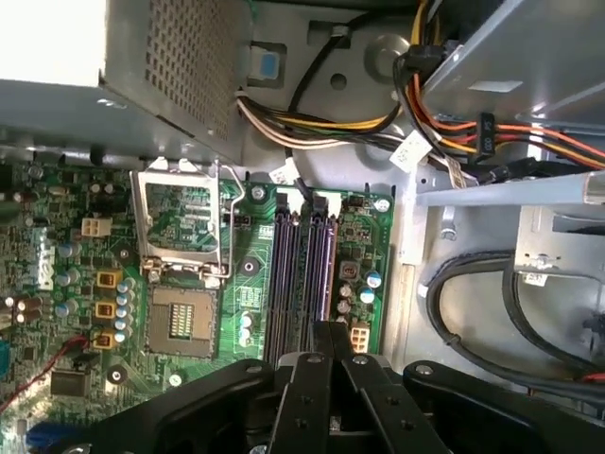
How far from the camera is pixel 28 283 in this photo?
0.728ft

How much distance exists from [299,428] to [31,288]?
0.218 metres

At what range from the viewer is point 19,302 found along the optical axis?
0.696 ft

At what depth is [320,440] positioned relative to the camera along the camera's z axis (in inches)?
2.86

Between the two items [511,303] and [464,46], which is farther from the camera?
[511,303]

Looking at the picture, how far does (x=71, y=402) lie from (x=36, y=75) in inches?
8.74

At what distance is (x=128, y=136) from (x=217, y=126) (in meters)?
0.039

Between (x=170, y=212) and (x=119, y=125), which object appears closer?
(x=119, y=125)

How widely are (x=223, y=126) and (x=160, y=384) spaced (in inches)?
6.25

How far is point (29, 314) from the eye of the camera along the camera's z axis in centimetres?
22.0

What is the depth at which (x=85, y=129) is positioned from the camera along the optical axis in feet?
0.438

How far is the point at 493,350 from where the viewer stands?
9.36 inches

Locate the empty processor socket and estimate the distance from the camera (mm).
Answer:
(181, 322), 222 mm

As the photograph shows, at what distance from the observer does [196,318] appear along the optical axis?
8.65 inches

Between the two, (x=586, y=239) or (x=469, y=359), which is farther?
(x=469, y=359)

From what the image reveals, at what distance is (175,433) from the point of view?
84mm

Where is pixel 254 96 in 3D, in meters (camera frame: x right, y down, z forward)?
(-0.029, -0.080, 0.221)

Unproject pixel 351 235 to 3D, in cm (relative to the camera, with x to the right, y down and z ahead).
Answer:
(2.8, 0.3, 21.7)
